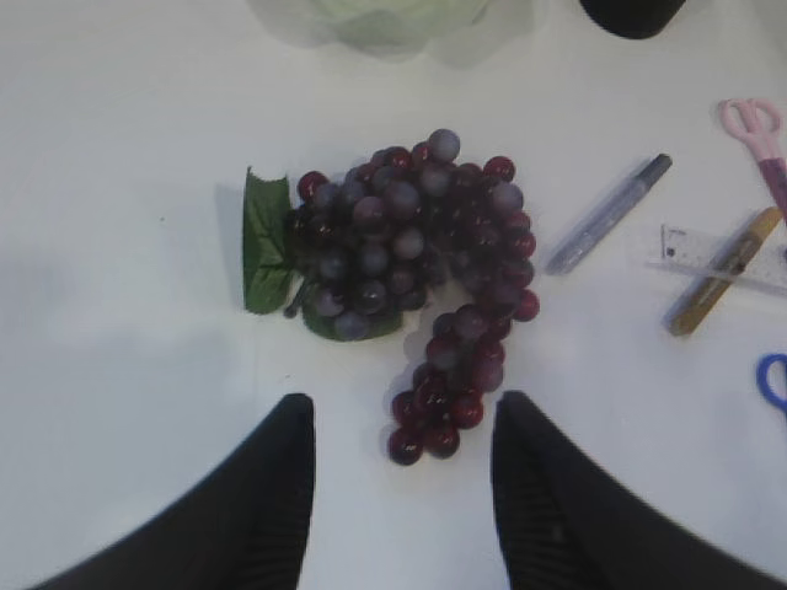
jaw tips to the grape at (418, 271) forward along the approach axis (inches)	8.1
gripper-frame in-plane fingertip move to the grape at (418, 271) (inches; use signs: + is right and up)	[0.4, -1.7]
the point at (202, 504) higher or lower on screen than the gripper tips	lower
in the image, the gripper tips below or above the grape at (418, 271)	below
